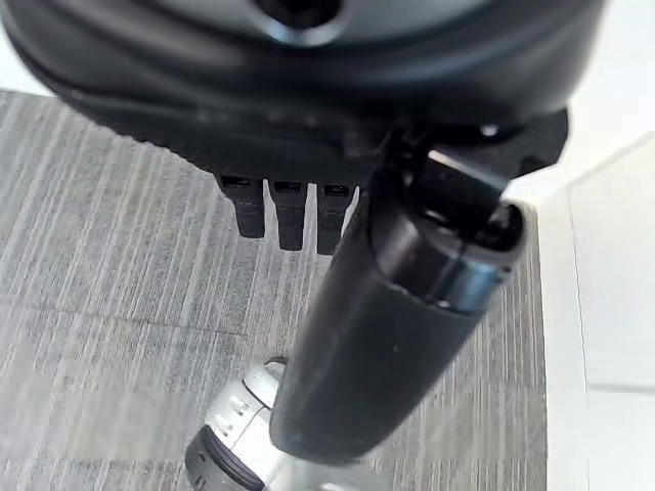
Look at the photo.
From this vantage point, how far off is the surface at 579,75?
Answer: approx. 4.8 cm
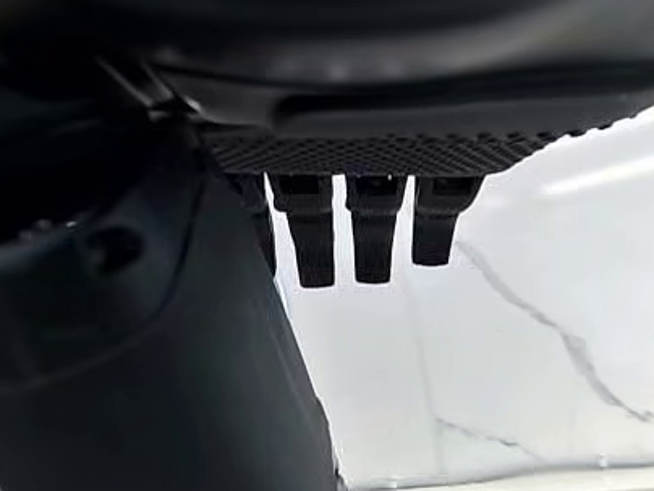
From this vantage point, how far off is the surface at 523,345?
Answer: approx. 48.6 cm
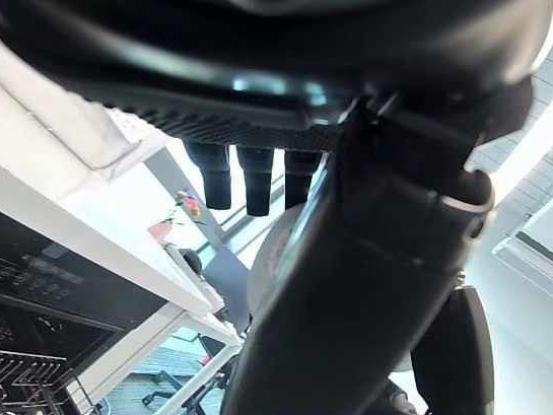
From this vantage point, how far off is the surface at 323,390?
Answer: approx. 6.0 cm
